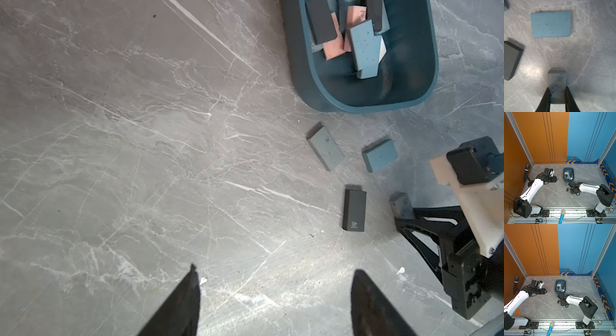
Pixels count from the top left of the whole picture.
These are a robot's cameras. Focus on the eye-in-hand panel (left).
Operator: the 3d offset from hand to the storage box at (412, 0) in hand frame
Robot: 6.2in to the right, 3.4in up, 10.9in forward
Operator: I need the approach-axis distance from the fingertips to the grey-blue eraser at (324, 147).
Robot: 7.8in
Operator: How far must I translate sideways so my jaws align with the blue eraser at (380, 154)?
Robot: 5.1in to the right
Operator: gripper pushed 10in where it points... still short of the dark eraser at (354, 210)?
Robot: Nope
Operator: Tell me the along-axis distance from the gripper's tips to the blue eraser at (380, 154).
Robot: 8.5in
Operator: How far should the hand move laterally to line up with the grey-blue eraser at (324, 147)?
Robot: 2.1in to the right
